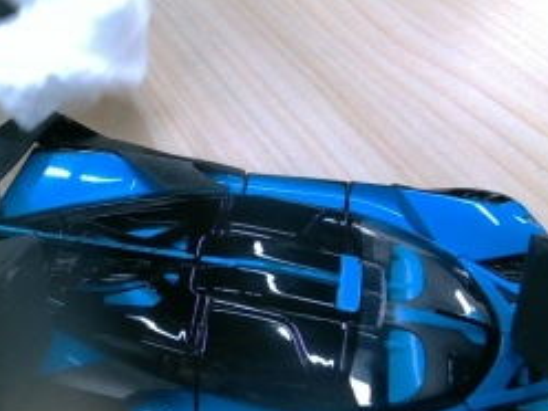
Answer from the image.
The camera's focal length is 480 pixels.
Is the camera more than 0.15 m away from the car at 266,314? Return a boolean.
False
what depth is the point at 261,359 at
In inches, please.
Approx. 3.4 in
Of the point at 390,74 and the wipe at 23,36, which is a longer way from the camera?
The point at 390,74
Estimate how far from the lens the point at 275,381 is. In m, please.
Approx. 0.086 m
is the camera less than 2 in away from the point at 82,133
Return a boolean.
False
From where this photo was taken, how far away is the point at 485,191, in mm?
Approx. 116 mm
